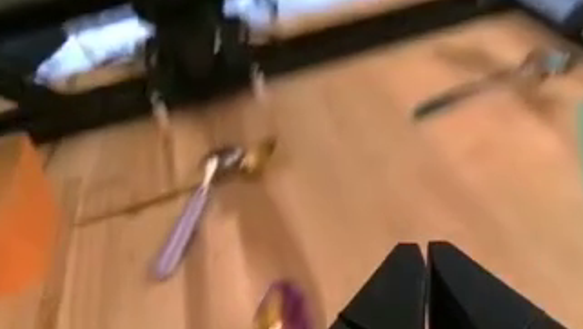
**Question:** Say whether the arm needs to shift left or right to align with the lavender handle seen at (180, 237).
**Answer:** left

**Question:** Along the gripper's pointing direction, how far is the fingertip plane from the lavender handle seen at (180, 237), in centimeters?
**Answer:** about 31 cm

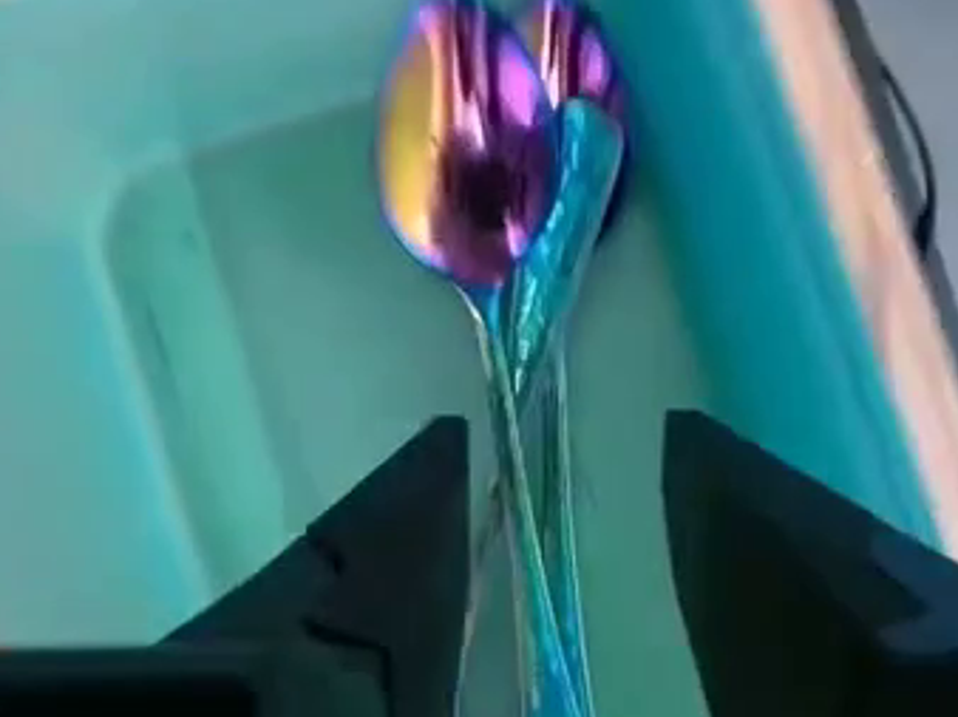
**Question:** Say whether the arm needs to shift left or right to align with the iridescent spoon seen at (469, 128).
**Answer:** left

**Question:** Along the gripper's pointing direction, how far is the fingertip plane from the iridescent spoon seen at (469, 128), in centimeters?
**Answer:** about 7 cm

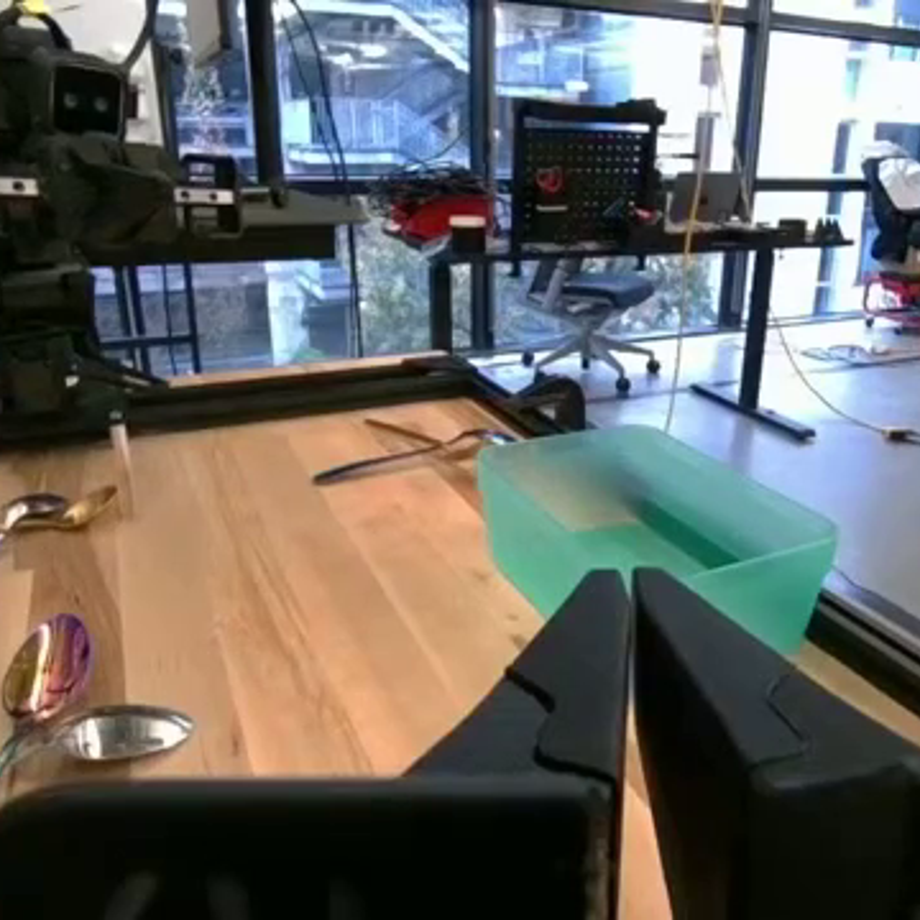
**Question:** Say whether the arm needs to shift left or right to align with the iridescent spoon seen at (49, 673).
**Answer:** left

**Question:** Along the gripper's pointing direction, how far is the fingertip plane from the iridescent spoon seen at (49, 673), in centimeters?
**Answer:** about 22 cm

